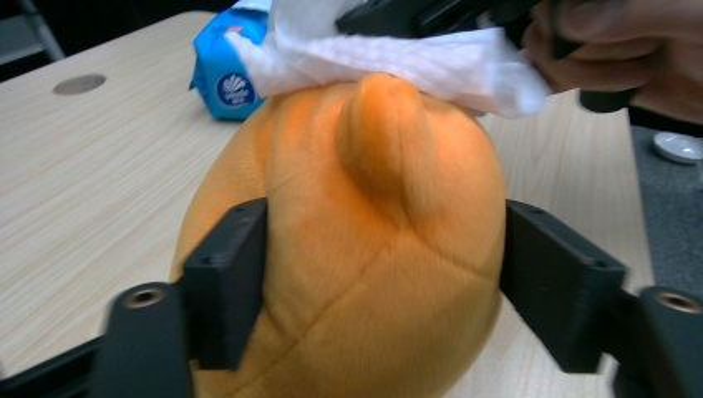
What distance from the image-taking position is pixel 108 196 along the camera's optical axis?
250mm

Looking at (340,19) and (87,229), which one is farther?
(87,229)

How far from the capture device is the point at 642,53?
143 millimetres

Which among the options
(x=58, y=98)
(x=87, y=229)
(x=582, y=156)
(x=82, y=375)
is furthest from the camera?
(x=58, y=98)

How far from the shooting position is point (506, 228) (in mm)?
90

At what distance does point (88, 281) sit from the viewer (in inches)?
7.81

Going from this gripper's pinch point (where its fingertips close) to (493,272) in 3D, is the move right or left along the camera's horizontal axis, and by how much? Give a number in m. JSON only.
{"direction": "right", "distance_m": 0.023}

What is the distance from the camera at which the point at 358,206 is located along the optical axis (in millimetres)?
78

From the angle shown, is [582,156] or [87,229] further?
[582,156]

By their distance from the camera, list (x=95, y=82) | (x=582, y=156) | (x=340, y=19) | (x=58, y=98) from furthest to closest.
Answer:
(x=95, y=82) → (x=58, y=98) → (x=582, y=156) → (x=340, y=19)

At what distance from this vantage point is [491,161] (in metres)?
0.09

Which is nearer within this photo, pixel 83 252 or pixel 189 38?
pixel 83 252

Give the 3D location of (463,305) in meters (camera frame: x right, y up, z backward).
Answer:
(0.025, -0.023, -0.079)

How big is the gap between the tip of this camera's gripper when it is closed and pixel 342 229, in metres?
0.04

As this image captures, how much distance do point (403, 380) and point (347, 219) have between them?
0.120ft

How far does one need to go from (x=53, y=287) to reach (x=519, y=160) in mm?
308

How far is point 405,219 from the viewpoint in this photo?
0.252ft

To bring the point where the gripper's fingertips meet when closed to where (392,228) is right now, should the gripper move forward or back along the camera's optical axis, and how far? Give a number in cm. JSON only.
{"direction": "back", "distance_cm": 3.6}

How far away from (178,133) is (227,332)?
28.3 cm

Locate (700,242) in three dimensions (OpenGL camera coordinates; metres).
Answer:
(0.974, -0.122, -0.999)

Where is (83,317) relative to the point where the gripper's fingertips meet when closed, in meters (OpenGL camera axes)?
(-0.146, -0.053, -0.069)

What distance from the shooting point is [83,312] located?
18.4 cm

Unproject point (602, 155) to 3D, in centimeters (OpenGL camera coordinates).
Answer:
(19.1, 3.4, -27.1)

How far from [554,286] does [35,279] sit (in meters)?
0.26

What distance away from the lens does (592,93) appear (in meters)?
0.17

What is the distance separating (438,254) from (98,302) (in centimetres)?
19.3
